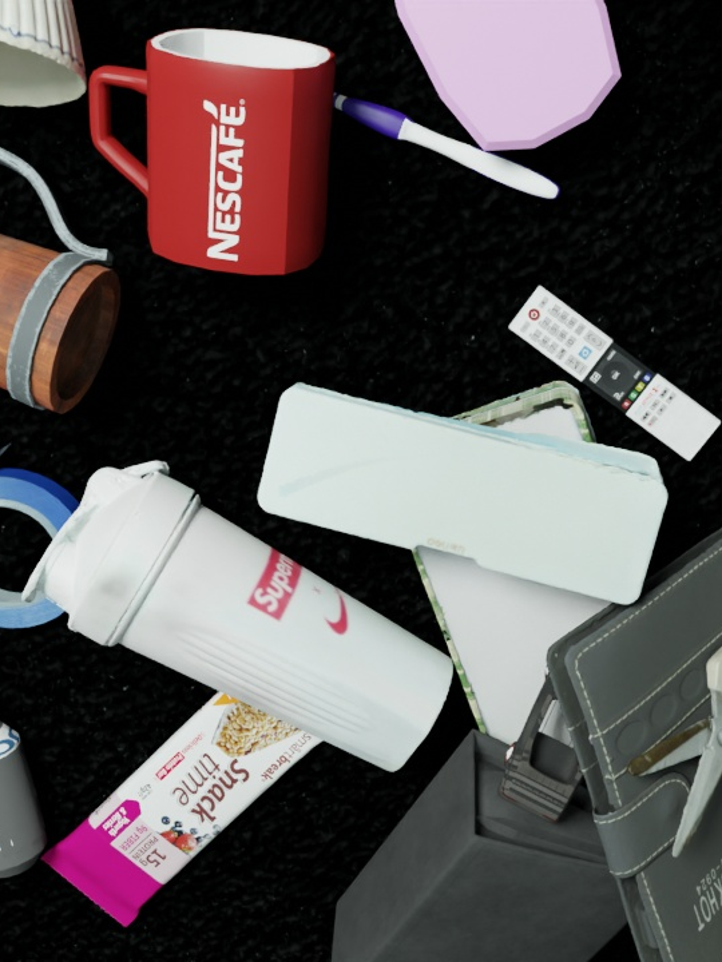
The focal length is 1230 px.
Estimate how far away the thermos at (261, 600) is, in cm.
66.9
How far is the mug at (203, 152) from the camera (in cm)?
59.5
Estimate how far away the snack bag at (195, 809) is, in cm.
73.3
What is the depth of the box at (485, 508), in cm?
61.5
